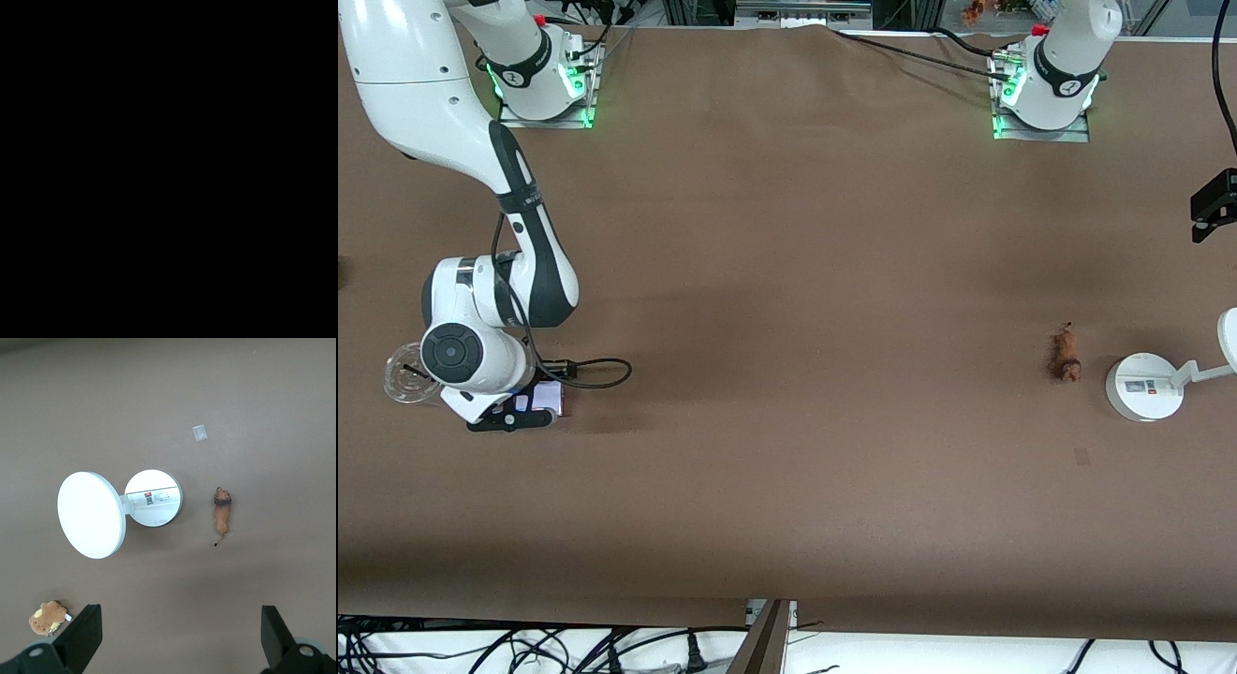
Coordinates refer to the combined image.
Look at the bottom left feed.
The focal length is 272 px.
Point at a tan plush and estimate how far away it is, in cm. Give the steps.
Location: (47, 616)
Edge pixels: (41, 608), (56, 628)
Size in the image = sqrt((56 - 41)^2 + (628 - 608)^2) = 25 px
Physical size ≈ 5.8 cm
Depth = focal length * physical size / size in the image = 272 * 5.8 / 25 = 63.1 cm
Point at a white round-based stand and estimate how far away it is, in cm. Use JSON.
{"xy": [154, 498], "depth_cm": 55.6}
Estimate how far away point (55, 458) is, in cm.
59.0
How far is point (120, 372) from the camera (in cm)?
55.9
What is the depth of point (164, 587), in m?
0.60
